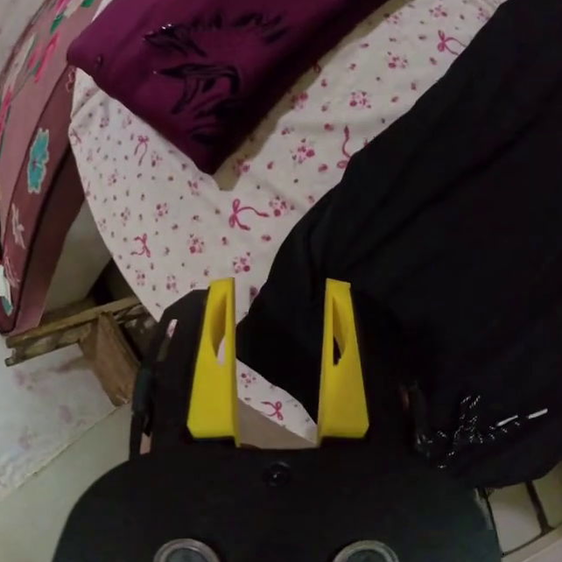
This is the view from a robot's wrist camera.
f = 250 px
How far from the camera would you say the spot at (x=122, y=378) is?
Somewhere near 100.1 cm.
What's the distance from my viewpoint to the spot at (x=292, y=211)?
Roughly 21.2 cm.
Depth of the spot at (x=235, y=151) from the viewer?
It's roughly 21.2 cm from the lens.
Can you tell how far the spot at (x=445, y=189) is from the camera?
About 15.5 cm from the camera.
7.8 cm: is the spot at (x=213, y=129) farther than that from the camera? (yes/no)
Yes
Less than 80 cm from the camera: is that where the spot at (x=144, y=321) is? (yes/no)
No
